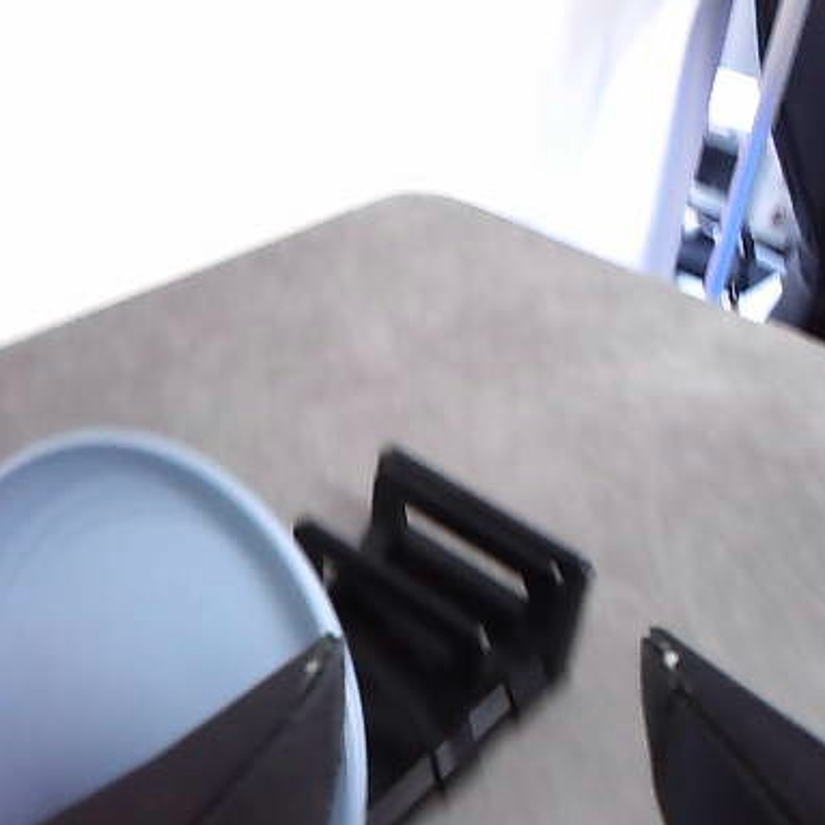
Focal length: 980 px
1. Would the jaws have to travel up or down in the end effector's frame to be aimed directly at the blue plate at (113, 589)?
down
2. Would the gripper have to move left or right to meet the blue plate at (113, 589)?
left
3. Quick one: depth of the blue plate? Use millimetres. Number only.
324
